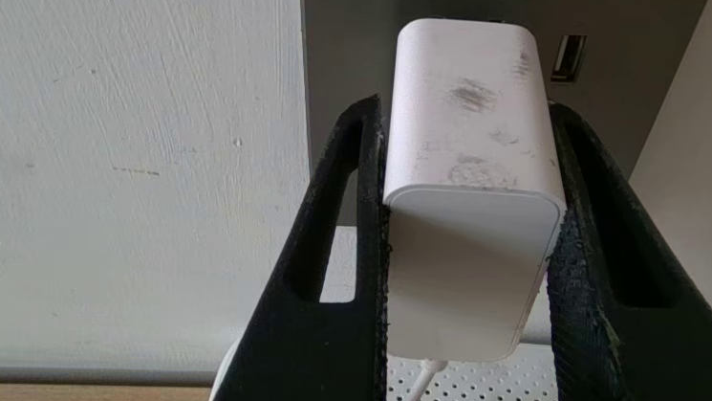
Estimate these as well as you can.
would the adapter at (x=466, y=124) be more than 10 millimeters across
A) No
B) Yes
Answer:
B) Yes
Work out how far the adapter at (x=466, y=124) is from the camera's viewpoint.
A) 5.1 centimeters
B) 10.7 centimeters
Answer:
B) 10.7 centimeters
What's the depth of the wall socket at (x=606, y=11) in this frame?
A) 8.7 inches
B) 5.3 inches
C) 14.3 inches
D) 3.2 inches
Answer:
B) 5.3 inches
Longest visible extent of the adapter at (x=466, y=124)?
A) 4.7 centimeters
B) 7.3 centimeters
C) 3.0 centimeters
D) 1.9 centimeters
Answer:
B) 7.3 centimeters
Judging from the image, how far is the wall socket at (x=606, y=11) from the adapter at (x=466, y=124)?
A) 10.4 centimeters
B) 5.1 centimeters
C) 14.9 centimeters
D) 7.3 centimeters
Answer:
B) 5.1 centimeters
